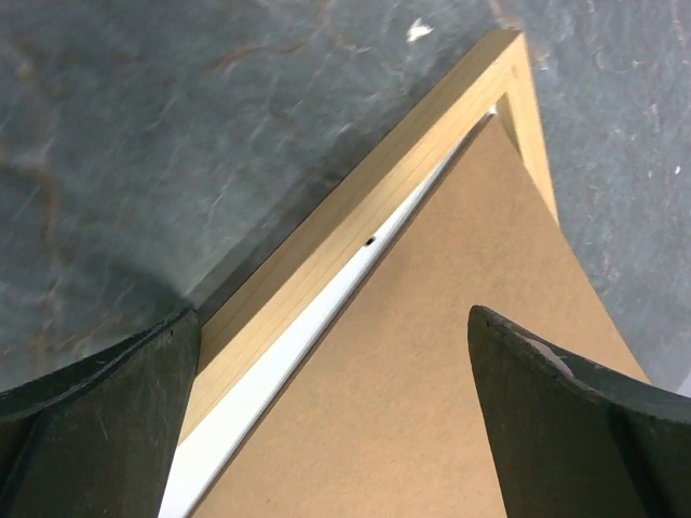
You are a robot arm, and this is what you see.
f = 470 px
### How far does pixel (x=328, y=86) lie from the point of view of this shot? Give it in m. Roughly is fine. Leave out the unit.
0.15

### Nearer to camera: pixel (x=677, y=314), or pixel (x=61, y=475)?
pixel (x=61, y=475)

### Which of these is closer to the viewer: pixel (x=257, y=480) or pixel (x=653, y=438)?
pixel (x=653, y=438)

